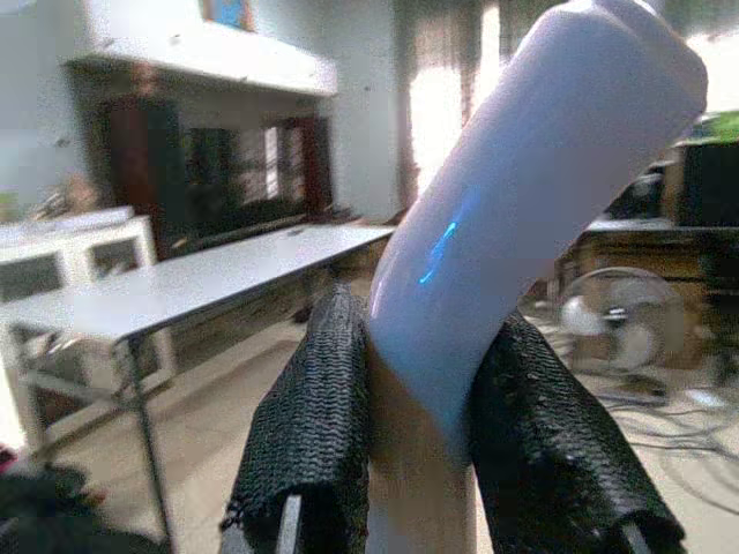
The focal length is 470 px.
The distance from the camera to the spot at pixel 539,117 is 66 mm.
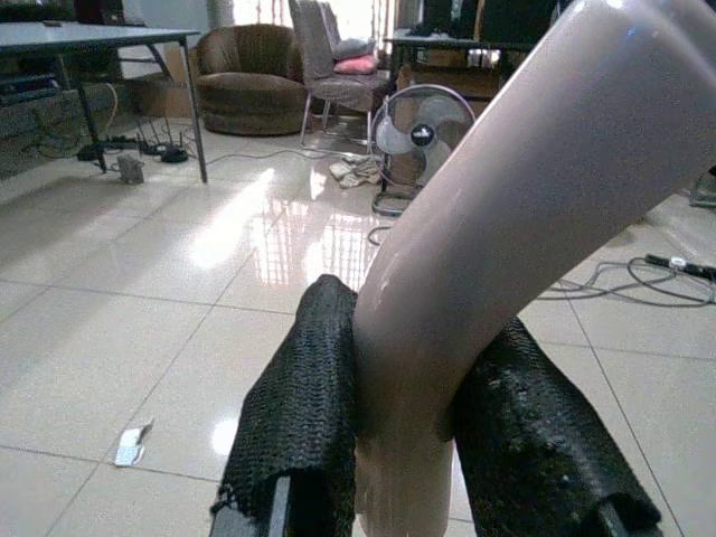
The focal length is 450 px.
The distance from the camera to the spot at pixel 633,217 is 62 mm.
